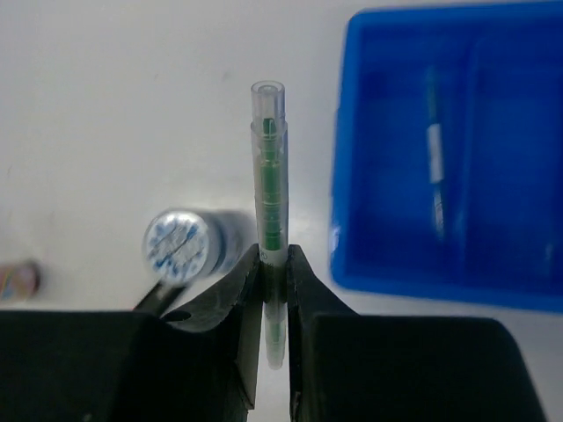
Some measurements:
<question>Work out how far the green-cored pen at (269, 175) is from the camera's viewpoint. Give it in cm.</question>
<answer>About 9.6 centimetres.</answer>
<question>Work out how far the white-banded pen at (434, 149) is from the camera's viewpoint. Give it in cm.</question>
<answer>About 30.4 centimetres.</answer>
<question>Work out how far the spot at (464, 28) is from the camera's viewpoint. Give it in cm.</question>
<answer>About 24.2 centimetres.</answer>
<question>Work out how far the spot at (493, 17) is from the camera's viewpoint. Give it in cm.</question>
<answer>About 22.7 centimetres.</answer>
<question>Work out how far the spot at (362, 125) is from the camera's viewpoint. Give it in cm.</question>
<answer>About 31.9 centimetres.</answer>
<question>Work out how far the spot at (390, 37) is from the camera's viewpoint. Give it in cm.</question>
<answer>About 26.2 centimetres.</answer>
